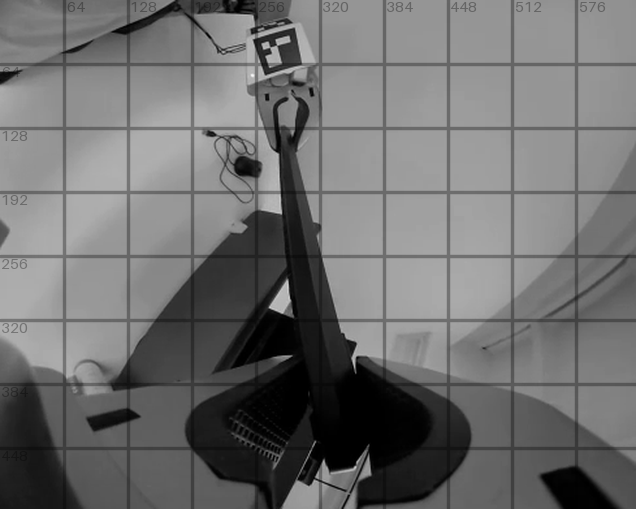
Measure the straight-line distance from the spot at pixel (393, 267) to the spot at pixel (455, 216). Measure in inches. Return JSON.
{"answer_in": 30.1}

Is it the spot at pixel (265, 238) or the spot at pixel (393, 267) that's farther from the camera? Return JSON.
{"answer": "spot at pixel (393, 267)"}

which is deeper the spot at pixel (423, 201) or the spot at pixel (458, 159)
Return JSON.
{"answer": "spot at pixel (423, 201)"}

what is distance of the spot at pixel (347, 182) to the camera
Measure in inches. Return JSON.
{"answer_in": 53.1}

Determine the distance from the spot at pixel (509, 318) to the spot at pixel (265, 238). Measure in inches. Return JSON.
{"answer_in": 102.0}

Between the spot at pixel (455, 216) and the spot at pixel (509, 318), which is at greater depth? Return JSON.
{"answer": "spot at pixel (509, 318)"}

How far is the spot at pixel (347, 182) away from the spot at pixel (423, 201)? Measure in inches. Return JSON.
{"answer_in": 21.2}

